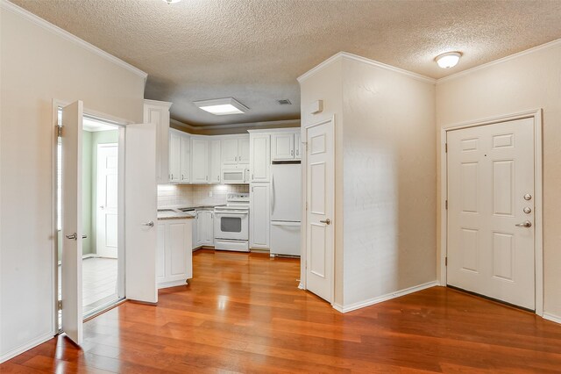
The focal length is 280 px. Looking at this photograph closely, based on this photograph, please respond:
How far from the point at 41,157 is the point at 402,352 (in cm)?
353

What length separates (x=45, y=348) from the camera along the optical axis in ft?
7.86

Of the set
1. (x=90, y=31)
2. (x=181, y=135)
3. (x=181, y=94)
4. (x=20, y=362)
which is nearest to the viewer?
(x=20, y=362)

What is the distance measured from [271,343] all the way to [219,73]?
319 cm

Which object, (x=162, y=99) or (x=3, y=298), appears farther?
(x=162, y=99)

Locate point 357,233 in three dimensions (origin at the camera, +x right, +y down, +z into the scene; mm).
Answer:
(878, 537, 3236)

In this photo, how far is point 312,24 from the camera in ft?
8.46

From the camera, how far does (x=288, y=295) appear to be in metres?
3.59

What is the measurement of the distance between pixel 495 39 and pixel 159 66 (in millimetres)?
3700

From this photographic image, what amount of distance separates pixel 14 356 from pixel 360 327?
2948 mm

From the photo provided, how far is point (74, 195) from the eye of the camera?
8.01 feet

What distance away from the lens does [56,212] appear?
263 centimetres

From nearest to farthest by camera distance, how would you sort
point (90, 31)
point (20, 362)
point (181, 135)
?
point (20, 362), point (90, 31), point (181, 135)

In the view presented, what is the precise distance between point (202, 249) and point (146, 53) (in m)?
4.27

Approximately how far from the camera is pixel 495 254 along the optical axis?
3379mm

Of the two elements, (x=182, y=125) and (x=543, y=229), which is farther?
(x=182, y=125)

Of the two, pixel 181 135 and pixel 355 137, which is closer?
pixel 355 137

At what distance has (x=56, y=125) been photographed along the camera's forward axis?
262cm

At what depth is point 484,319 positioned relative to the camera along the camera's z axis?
2926mm

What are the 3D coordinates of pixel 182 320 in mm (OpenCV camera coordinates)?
(-995, 1361, 2879)

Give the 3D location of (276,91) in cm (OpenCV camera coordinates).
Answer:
(-6, -150, 445)

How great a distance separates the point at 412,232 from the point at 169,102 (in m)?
4.02

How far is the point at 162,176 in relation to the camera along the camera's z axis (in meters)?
4.15
